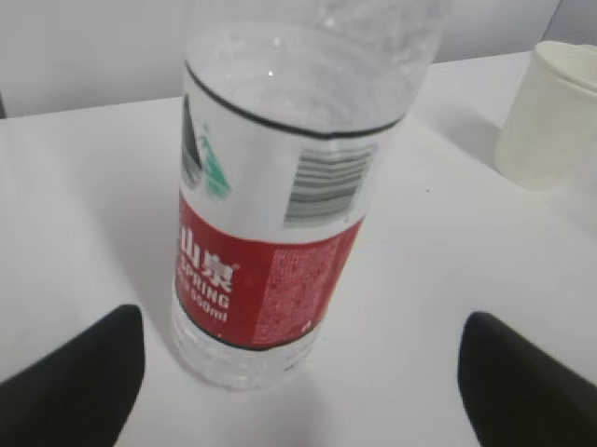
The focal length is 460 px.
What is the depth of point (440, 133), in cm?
39.8
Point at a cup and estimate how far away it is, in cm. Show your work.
Pixel: (550, 128)
Edge pixels: (528, 188), (585, 46)
Size in the image = √((585 − 528)² + (188 − 46)²) = 153 px
True size ≈ 10.9 cm
Depth = focal length × true size ÷ size in the image = 460 × 10.9 ÷ 153 = 32.8 cm
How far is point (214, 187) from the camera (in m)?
0.124
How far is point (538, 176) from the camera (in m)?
0.342
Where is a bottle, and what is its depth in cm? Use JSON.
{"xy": [268, 253], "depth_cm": 13.2}
